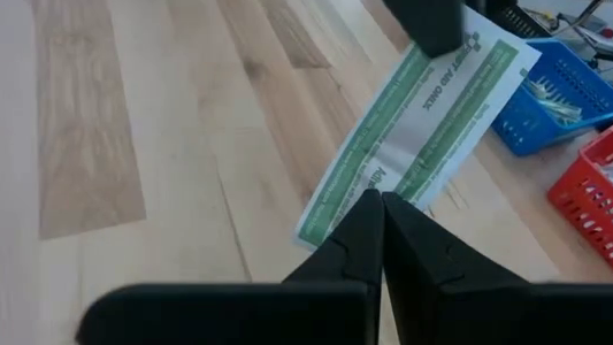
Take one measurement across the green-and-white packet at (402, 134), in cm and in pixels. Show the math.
Actual span: about 3.2 cm
Opposite edges: (368, 110), (453, 171)
Span in the image = sqrt((453 - 368)^2 + (171 - 110)^2) = 105 px
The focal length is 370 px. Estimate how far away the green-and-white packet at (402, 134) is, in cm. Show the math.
Depth = focal length * actual span / span in the image = 370 * 3.2 / 105 = 11.3 cm
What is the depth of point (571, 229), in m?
0.317
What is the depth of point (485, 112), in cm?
10.8
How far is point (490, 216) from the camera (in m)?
0.295
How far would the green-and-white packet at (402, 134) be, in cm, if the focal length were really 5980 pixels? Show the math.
Depth = focal length * actual span / span in the image = 5980 * 3.2 / 105 = 182.2 cm
